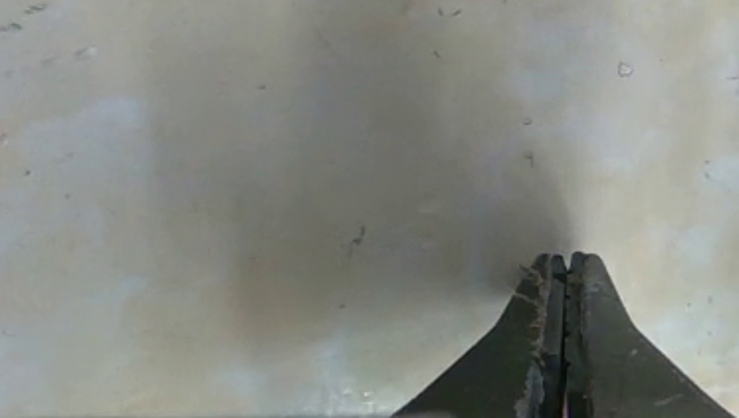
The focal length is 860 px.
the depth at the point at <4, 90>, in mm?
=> 111
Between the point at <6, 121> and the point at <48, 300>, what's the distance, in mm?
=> 24
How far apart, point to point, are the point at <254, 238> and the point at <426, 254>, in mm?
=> 28
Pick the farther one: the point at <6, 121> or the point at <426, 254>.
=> point at <426, 254>
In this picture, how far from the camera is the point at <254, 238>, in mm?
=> 129
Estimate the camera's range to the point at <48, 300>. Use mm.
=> 122
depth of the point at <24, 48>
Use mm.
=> 110
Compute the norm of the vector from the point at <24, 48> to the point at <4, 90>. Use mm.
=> 5
